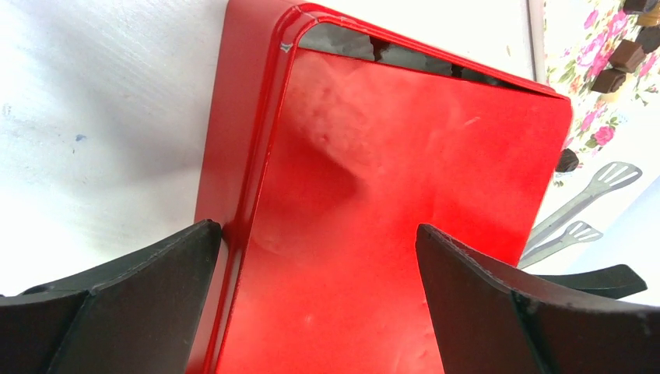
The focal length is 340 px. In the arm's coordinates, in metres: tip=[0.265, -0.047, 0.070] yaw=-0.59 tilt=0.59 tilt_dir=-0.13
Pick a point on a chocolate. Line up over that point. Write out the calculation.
Chocolate: at (629, 56)
Going straight down, the gripper lands at: (311, 222)
Error right in the image ≈ 0.357 m
Error up in the image ≈ 0.018 m
Image right, in the arm's axes = (cos(yaw), sin(yaw)) = (cos(-0.59), sin(-0.59)) = (0.831, -0.556)
Image up, in the arm's axes = (-sin(yaw), cos(yaw)) = (0.556, 0.831)
Move = error right × image right + error up × image up = 0.357 × (0.831, -0.556) + 0.018 × (0.556, 0.831) = (0.307, -0.184) m
Target = tip + move = (0.265, -0.047) + (0.307, -0.184) = (0.572, -0.231) m
Length of the move = √(0.307² + (-0.184)²) = 0.358 m
Lined up to begin with (within 0.02 m)? 0.358 ≥ 0.02, so no
